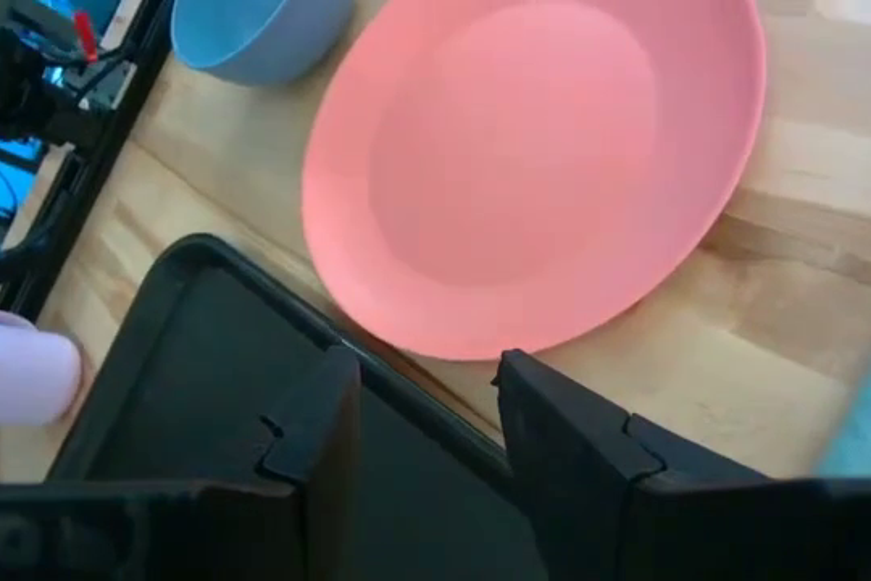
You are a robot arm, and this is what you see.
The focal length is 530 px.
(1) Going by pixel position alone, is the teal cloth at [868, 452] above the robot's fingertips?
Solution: no
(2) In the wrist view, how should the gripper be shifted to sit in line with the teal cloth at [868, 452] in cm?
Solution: 15.3 right; 5.9 down
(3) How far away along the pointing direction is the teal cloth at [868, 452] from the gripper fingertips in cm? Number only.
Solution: 5.2
